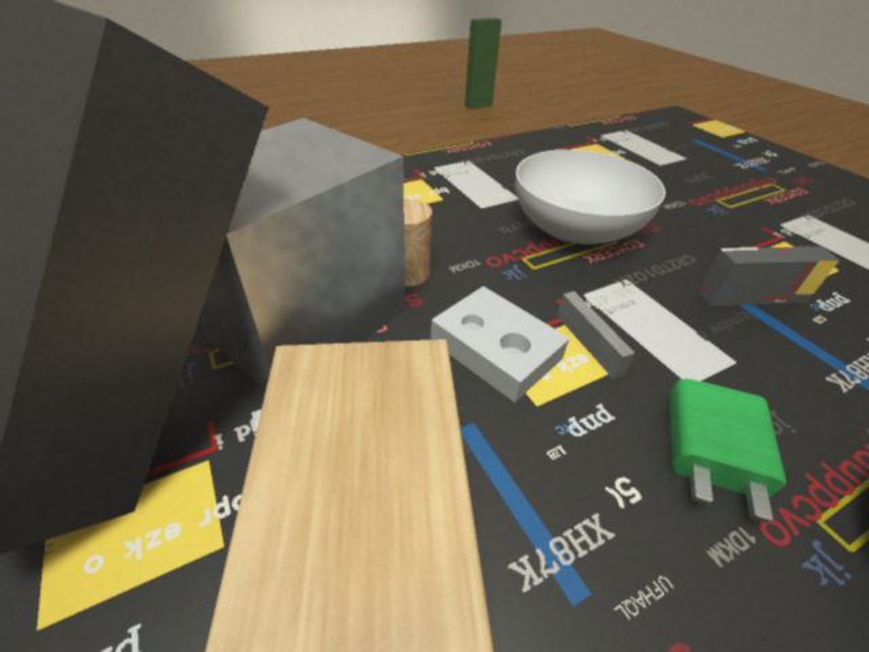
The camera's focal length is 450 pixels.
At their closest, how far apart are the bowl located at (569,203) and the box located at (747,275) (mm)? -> 48
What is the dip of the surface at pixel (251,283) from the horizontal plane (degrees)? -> 90
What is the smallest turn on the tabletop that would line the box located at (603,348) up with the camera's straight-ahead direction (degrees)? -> 24
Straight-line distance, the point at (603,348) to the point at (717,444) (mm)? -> 70
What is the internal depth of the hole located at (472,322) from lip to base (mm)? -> 6
